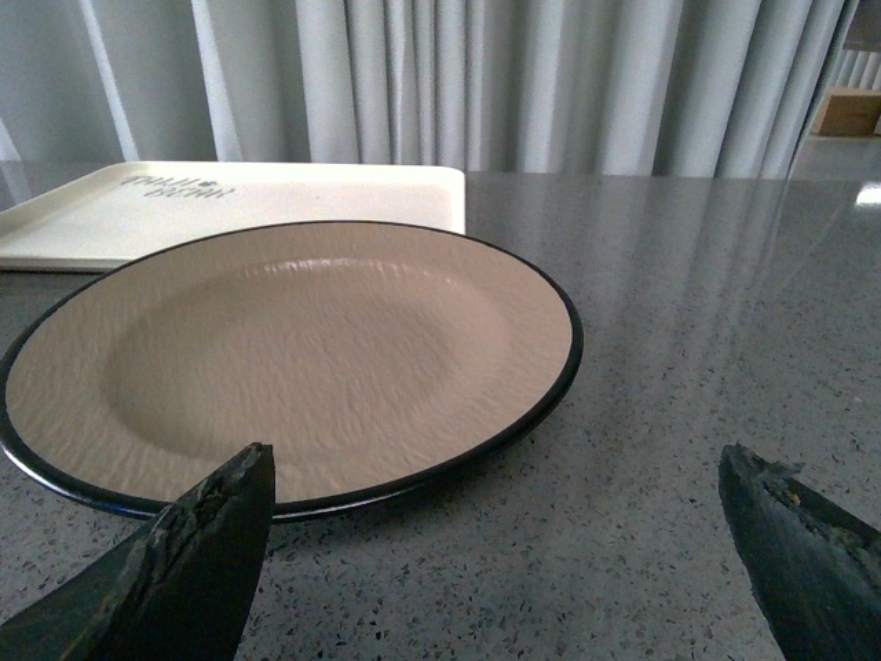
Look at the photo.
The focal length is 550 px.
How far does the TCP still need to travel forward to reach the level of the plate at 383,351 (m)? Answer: About 0.146 metres
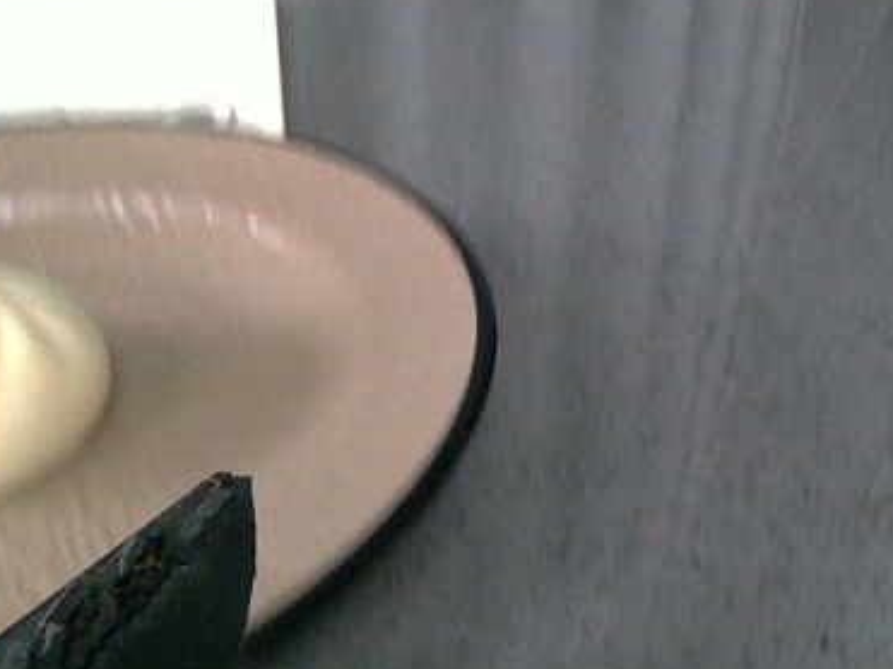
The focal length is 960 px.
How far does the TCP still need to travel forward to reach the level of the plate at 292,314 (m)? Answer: About 0.143 metres
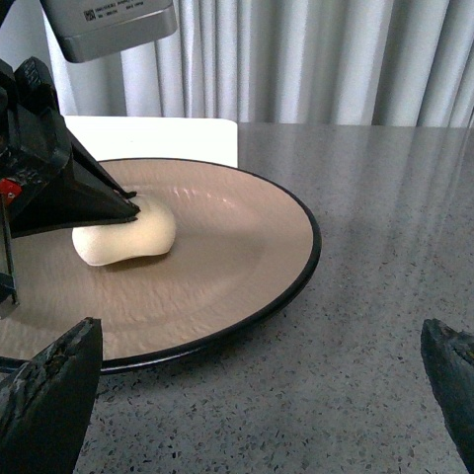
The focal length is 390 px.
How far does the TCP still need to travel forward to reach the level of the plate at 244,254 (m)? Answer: About 0.132 metres
